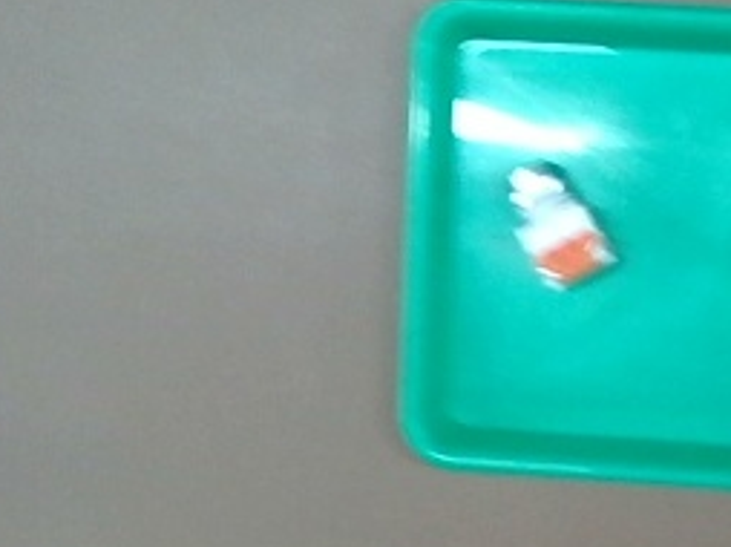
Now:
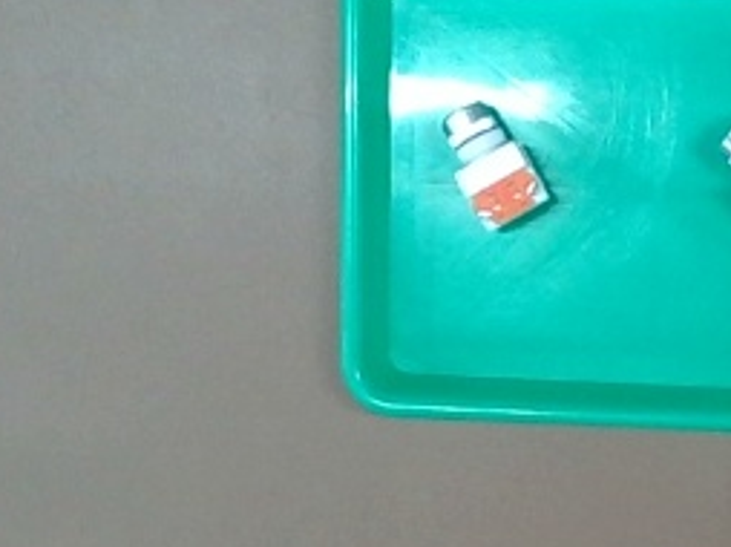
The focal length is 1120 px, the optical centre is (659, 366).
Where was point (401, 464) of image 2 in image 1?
[456, 516]
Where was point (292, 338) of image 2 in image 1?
[352, 389]
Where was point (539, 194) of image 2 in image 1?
[603, 253]
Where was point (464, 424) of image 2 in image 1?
[521, 478]
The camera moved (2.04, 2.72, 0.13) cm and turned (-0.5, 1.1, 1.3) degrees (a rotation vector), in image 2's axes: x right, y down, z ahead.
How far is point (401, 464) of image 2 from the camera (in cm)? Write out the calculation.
Same point in image 1: (456, 516)
Lens distortion: small
Corrected for the turn = (456, 516) rotated by (0.5, -1.1, -1.3) degrees = (437, 511)
Disparity in y = 511 − 464 = 47 px
Pixels from centre = 511 − 366 = 145 px
Depth = (focal length × move down − pixels from centre × move ahead) ÷ disparity = (1120 × 2.72 − 145 × 0.13) ÷ 47 = (3046.4 − 18.85) ÷ 47 = 3027.55 ÷ 47 = 64.4 cm
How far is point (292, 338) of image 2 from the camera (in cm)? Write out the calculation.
Same point in image 1: (352, 389)
Lens distortion: small
Corrected for the turn = (352, 389) rotated by (0.5, -1.1, -1.3) degrees = (329, 387)
Disparity in y = 387 − 338 = 49 px
Pixels from centre = 387 − 366 = 21 px
Depth = (focal length × move down − pixels from centre × move ahead) ÷ disparity = (1120 × 2.72 − 21 × 0.13) ÷ 49 = (3046.4 − 2.73) ÷ 49 = 3043.67 ÷ 49 = 62.1 cm
